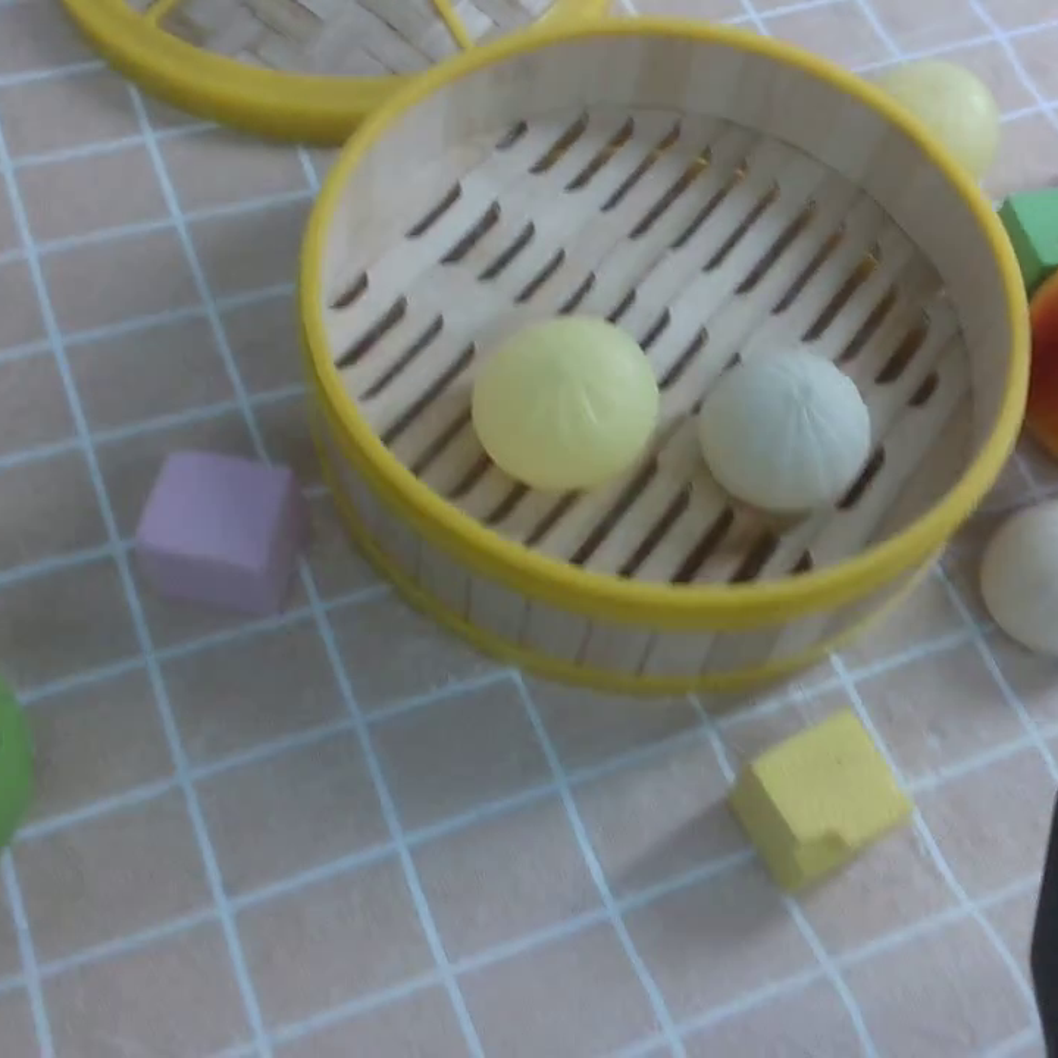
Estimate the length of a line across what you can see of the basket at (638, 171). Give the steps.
Real size: about 21.2 cm
Edge pixels: (311, 374), (1027, 336)
Size in the image = sqrt((1027 - 311)^2 + (374 - 336)^2) = 717 px
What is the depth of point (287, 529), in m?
0.382
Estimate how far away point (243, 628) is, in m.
0.390
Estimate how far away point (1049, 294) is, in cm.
43.5
